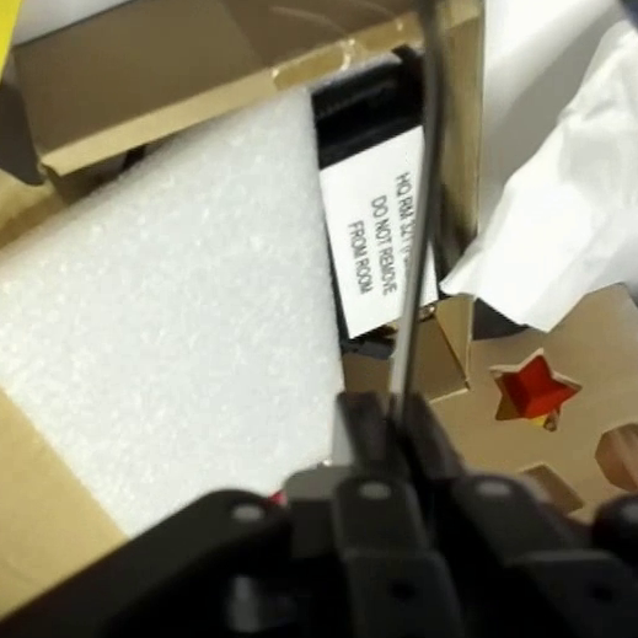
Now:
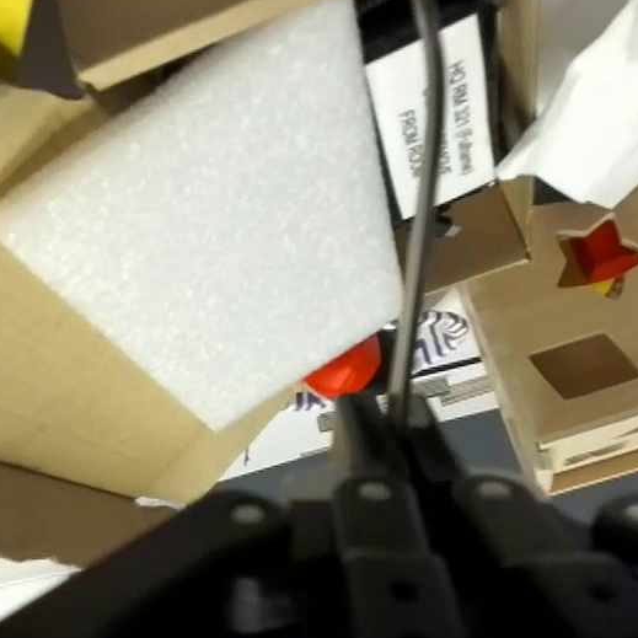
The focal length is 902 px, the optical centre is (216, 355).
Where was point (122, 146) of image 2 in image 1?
[82, 230]
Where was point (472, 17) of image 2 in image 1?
[417, 129]
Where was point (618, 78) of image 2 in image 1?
[551, 196]
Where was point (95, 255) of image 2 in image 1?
[47, 349]
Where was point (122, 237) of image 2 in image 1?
[76, 332]
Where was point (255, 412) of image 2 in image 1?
hidden
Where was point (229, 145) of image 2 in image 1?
[188, 239]
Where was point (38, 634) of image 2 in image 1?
on the gripper
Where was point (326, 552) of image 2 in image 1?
on the gripper
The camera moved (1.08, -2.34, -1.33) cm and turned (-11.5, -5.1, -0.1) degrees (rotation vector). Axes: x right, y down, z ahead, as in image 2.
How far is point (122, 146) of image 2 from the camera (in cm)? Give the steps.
Same point in image 1: (82, 230)
Lens distortion: small
Without the rotation = (82, 230) rotated by (11.5, 5.1, 0.1) degrees = (159, 39)
Shift in y = 39 - 146 = -107 px
Pixels from centre = 39 - 355 = -316 px
Depth = (focal length × move down - pixels from centre × move ahead) / shift = (902 × (-2.34) - (-316) × (-1.33)) / (-107) = (-2110.68 - 420.28) / (-107) = -2530.96 / (-107) = 23.7 cm
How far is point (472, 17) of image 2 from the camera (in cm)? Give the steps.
Same point in image 1: (417, 129)
Lens distortion: small
Without the rotation = (417, 129) rotated by (11.5, 5.1, 0.1) degrees = (523, -85)
Shift in y = -85 - 17 = -102 px
Pixels from centre = -85 - 355 = -440 px
Depth = (focal length × move down - pixels from centre × move ahead) / shift = (902 × (-2.34) - (-440) × (-1.33)) / (-102) = (-2110.68 - 585.2) / (-102) = -2695.88 / (-102) = 26.4 cm
